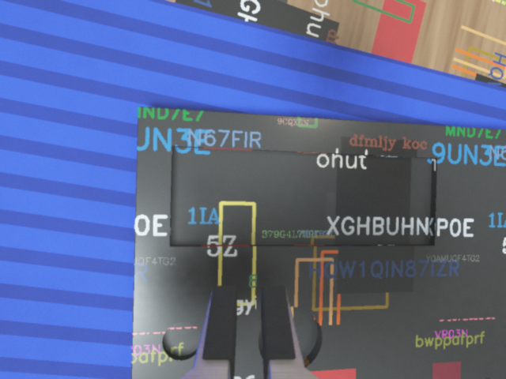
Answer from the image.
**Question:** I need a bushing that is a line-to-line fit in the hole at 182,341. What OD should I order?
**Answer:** 0.017 metres

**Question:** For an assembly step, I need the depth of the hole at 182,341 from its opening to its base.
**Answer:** 0.004 metres

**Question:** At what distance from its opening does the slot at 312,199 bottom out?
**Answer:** 0.004 metres

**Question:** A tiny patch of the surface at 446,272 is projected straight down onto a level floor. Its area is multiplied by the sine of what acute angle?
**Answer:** 90°

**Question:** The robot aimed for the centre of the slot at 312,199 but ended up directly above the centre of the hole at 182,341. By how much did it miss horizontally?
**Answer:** 0.086 metres

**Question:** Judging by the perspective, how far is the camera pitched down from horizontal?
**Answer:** 81°

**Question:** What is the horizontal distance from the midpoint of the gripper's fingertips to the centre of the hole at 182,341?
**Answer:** 0.037 metres

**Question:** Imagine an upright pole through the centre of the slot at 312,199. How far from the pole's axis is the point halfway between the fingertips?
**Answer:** 0.049 metres

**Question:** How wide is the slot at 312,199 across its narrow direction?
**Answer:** 0.044 metres

